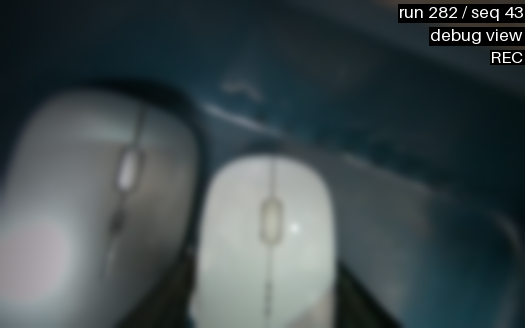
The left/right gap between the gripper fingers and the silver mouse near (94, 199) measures 6.4 centimeters to the left.
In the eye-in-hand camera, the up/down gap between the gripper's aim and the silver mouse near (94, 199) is 4.4 centimeters up.
